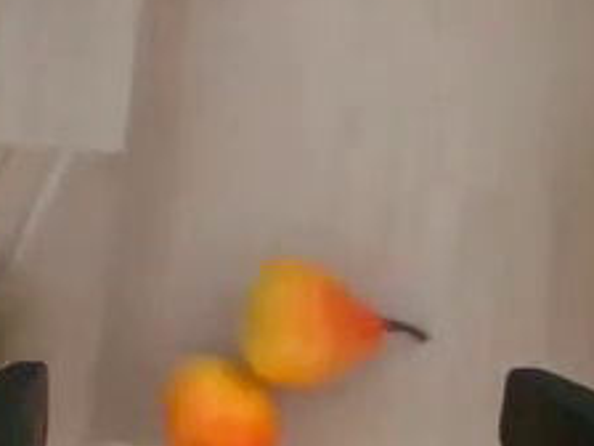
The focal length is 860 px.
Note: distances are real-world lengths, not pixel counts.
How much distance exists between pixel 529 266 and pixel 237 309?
0.261 ft

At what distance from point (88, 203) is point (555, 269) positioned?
5.07 inches

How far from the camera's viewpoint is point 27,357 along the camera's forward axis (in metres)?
0.23

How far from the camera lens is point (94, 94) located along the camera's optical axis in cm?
24.1

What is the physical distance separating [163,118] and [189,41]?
0.92 inches

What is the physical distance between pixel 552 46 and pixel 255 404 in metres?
0.13

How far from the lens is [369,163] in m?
0.24

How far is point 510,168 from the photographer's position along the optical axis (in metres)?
0.24

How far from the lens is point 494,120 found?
0.24m

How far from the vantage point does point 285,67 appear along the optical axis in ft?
0.80

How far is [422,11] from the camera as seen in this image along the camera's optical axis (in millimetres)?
247

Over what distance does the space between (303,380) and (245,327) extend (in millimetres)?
20

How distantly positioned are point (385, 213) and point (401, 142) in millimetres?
20

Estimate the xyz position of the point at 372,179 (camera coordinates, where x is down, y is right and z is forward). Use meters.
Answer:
(-0.012, 0.020, 0.240)

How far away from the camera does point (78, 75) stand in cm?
24.1

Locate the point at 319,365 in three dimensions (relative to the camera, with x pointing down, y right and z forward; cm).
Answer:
(3.4, 0.5, 20.9)

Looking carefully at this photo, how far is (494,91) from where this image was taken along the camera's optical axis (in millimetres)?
244

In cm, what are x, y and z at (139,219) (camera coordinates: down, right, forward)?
(-0.1, -4.4, 23.6)
